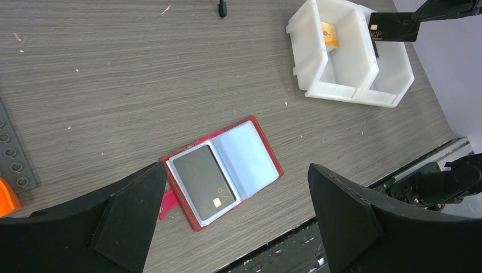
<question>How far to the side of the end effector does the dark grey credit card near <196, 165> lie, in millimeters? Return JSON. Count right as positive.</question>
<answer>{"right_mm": -54}</answer>
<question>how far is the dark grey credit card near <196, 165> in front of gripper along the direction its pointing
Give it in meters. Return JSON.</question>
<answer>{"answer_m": 0.096}</answer>
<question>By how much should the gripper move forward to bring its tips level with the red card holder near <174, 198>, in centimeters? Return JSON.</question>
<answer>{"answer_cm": 5.5}</answer>
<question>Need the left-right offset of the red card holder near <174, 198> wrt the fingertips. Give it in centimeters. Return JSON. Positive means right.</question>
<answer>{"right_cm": -7.8}</answer>
